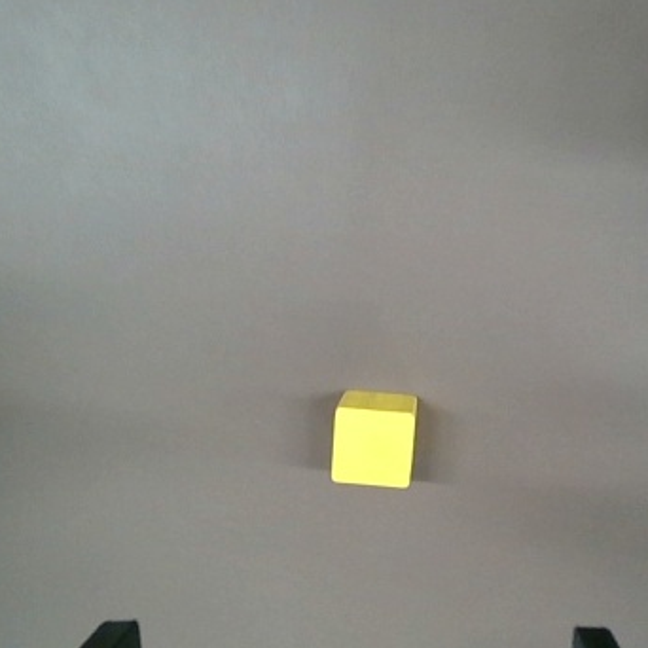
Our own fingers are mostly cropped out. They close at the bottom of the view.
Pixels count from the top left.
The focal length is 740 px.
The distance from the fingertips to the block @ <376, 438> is 29 cm.
